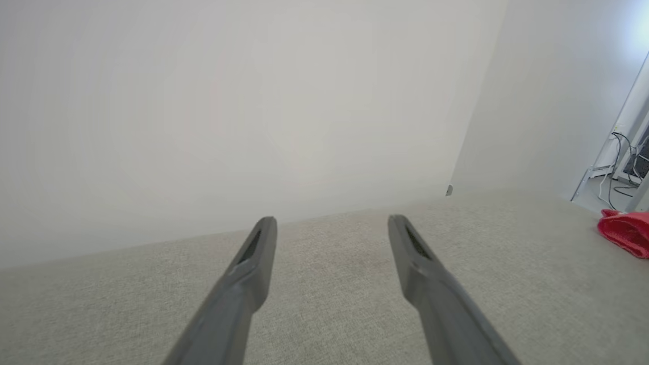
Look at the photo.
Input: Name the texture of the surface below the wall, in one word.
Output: speckled
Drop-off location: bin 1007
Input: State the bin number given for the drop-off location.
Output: bin 1007
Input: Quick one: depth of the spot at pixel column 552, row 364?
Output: 18.8 cm.
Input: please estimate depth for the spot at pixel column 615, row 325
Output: 22.2 cm.
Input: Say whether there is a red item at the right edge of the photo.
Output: yes, there is
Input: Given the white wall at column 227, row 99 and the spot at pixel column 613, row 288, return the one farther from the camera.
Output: The white wall at column 227, row 99.
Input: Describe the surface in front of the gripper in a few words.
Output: a plain beige-grey surface
